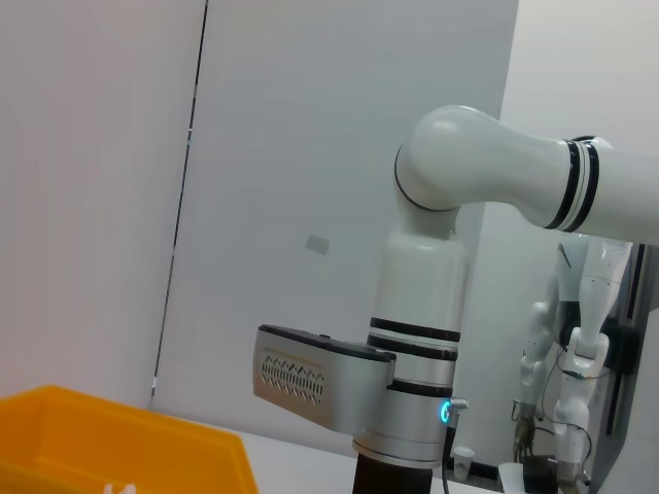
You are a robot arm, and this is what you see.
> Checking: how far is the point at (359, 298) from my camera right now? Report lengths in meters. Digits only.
0.818
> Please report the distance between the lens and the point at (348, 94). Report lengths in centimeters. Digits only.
81.7
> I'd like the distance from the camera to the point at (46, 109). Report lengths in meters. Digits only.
0.565
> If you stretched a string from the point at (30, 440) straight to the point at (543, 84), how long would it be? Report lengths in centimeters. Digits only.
241.4
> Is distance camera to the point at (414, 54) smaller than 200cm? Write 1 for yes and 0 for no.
1
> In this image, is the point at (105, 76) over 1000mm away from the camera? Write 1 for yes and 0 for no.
0
